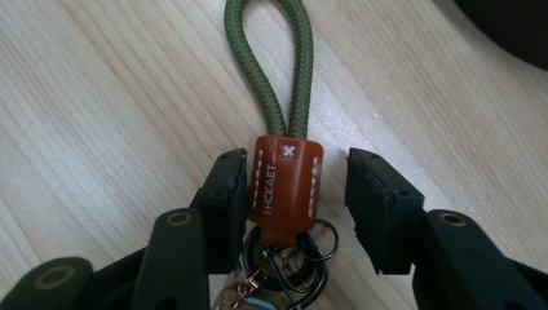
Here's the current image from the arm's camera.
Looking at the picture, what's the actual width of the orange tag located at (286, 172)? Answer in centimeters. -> 2.5 cm
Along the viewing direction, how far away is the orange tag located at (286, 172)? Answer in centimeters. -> 9.9 cm
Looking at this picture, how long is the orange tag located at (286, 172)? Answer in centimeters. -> 3.8 cm
